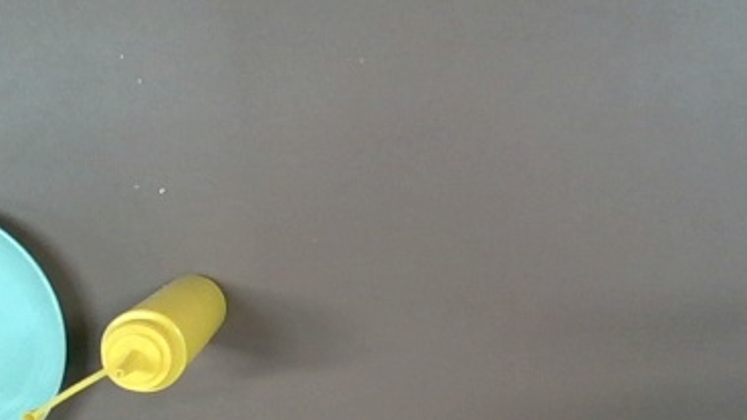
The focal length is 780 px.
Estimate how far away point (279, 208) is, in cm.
56.0
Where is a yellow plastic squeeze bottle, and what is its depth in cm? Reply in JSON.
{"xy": [152, 338], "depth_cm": 42.1}
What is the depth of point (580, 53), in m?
0.55
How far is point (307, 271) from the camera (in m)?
0.57
